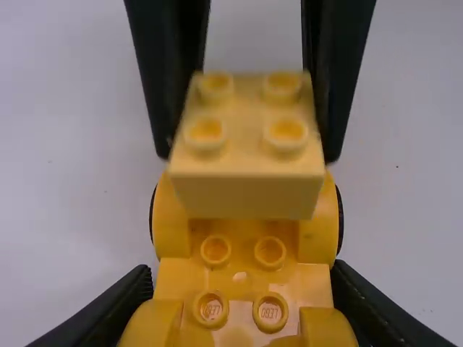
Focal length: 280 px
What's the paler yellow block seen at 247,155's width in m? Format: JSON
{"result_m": 0.031}

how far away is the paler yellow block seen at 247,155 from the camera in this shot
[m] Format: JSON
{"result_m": 0.057}

